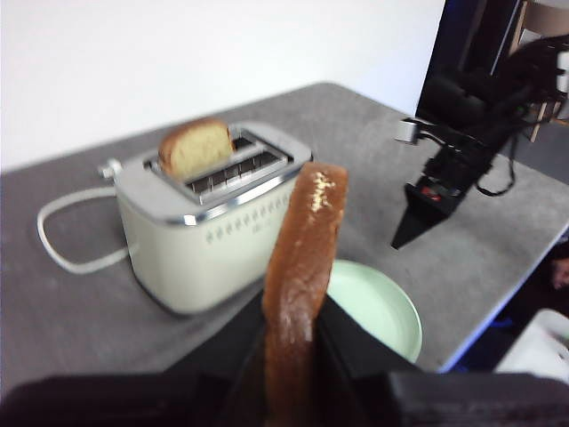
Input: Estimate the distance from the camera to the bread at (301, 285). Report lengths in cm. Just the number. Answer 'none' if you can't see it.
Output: 10.2
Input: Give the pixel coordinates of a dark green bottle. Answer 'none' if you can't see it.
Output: none
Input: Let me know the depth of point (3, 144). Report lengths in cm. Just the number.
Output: 74.3
